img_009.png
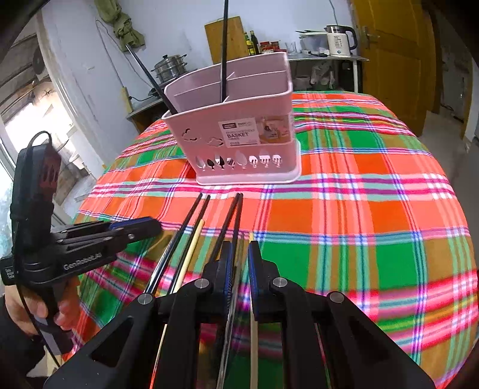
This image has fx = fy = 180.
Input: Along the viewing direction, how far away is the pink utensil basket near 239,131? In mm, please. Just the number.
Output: 181
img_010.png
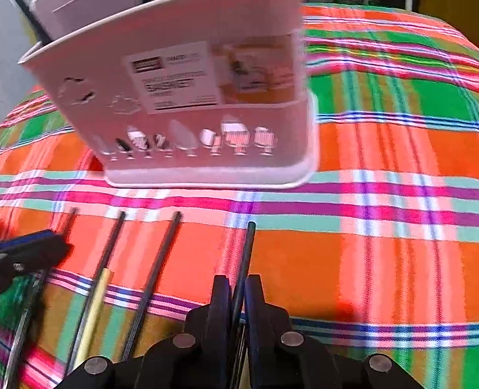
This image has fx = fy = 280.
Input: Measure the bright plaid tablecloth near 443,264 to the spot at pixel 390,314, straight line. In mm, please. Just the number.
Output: 38
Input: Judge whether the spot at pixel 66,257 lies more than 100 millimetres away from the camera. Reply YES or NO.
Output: YES
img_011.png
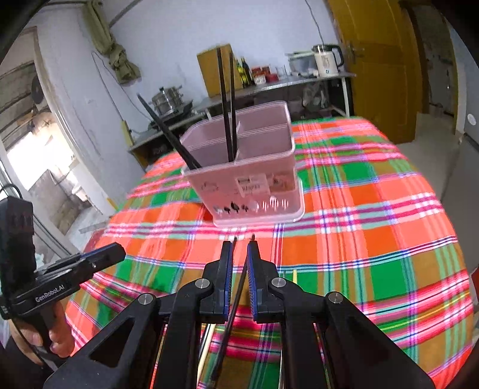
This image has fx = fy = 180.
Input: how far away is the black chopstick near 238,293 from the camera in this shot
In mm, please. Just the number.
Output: 203
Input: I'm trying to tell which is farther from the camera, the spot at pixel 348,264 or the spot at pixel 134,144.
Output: spot at pixel 134,144
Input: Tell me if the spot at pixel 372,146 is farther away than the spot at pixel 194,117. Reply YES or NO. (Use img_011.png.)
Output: NO
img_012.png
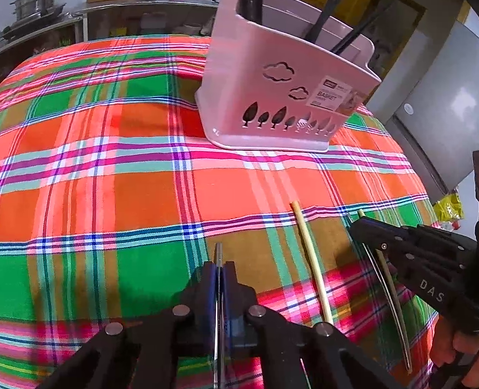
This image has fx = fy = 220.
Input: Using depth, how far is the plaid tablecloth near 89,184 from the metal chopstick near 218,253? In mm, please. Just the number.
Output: 102
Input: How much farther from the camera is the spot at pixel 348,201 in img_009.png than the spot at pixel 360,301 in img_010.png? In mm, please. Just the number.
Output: 62
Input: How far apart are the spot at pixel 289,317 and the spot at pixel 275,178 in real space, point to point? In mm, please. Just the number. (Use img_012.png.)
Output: 111
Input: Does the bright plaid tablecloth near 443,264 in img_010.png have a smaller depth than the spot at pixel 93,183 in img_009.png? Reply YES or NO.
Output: YES
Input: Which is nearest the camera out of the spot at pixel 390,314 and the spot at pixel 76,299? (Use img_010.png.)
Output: spot at pixel 390,314
